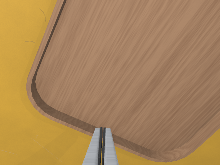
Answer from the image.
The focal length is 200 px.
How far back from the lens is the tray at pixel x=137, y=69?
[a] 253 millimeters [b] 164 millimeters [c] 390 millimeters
b
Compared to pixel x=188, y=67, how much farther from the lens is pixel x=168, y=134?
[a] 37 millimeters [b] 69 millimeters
a
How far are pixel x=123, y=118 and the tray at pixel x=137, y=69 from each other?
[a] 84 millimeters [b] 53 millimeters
b
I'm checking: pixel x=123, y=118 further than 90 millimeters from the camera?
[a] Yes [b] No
a
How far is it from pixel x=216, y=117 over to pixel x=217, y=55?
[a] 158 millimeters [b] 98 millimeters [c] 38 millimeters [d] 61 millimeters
d
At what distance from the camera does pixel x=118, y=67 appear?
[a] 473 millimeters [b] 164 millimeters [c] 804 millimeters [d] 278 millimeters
b
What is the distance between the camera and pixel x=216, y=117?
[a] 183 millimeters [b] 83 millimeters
a
